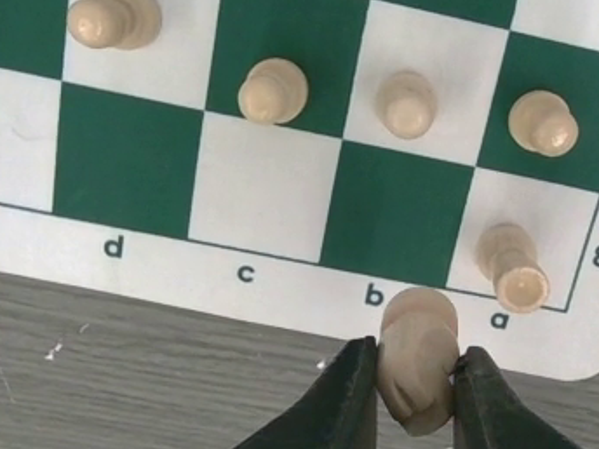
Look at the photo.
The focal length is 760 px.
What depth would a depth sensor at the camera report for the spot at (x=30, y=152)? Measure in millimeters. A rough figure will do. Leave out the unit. 218
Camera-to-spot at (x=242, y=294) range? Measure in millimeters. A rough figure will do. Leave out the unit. 223
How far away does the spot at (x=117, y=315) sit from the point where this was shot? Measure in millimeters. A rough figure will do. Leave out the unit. 229
